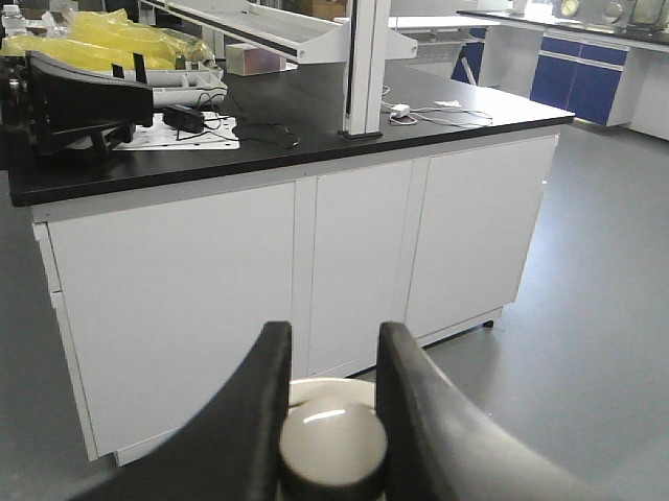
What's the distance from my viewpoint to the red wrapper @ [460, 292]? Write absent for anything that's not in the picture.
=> absent
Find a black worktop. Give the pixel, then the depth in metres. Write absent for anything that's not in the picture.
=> [303, 136], 1.2 metres
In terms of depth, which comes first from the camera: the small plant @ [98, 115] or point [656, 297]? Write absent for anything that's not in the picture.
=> absent
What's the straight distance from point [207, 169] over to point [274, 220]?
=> 0.2 metres
